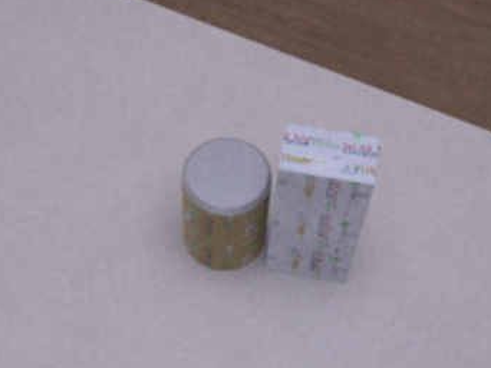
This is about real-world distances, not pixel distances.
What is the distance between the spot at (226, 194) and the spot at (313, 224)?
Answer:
Approximately 0.074 metres
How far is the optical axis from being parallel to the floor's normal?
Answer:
Approximately 31 deg
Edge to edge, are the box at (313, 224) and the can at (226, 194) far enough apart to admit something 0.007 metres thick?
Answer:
No
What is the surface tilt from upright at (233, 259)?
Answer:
Approximately 0 deg
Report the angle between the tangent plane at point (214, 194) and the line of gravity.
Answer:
Approximately 90 deg
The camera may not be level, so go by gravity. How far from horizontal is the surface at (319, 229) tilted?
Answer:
Approximately 90 deg
